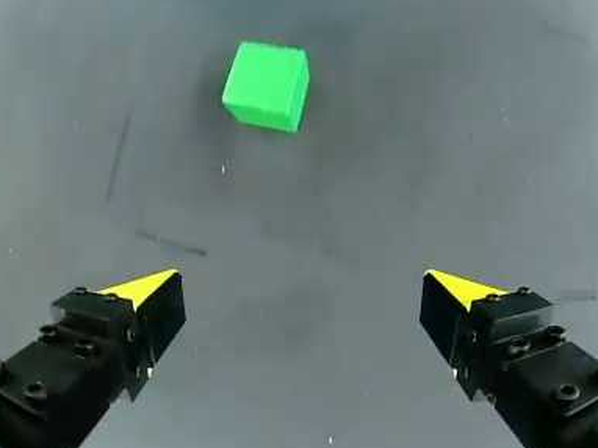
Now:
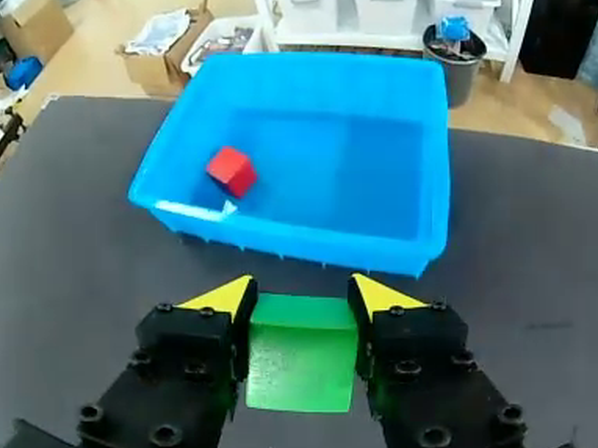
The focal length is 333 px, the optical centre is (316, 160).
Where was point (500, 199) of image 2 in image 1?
out of view
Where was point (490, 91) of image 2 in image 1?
out of view
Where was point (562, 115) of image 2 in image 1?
out of view
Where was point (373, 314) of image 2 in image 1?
on the gripper
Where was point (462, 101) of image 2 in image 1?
out of view
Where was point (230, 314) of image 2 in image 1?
on the gripper
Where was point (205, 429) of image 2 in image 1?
on the gripper
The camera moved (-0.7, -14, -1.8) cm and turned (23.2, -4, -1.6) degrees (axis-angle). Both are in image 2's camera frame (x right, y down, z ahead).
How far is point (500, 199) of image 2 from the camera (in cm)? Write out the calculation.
Match in image 1: out of view, so can't triangulate
Estimated depth ~ 25.3 cm
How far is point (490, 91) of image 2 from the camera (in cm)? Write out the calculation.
Match in image 1: out of view, so can't triangulate
Estimated depth ~ 126.4 cm
